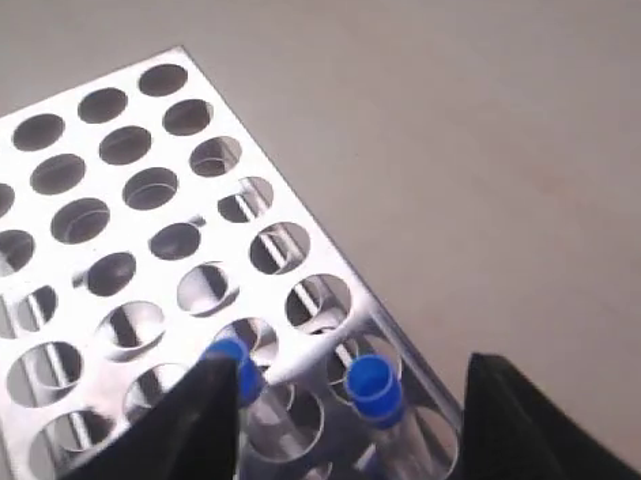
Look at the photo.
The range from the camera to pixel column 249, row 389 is 18.7 cm.
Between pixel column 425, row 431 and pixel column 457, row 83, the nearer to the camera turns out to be pixel column 425, row 431.
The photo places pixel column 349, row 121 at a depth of 39.1 cm.
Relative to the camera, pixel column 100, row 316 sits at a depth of 21.9 cm.
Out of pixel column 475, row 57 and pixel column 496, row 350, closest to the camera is pixel column 496, row 350.
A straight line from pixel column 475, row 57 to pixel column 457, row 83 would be 2.8 cm long.
